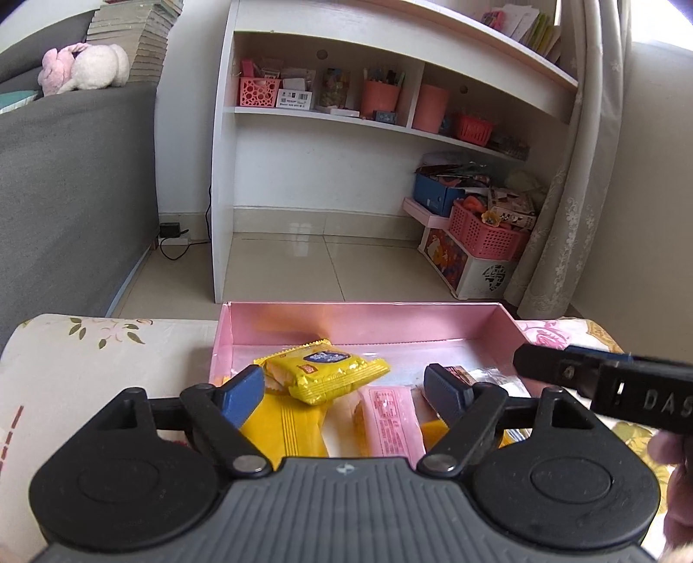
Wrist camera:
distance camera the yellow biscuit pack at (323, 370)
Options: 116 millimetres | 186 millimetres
186 millimetres
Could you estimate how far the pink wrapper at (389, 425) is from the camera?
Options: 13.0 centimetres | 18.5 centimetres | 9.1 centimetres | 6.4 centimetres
18.5 centimetres
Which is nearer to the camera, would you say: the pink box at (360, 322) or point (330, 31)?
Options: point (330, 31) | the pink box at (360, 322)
the pink box at (360, 322)
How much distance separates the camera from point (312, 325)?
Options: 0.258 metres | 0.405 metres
0.258 metres
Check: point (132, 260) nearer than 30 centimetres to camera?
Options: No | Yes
No
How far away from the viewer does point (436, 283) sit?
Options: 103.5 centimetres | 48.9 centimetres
103.5 centimetres
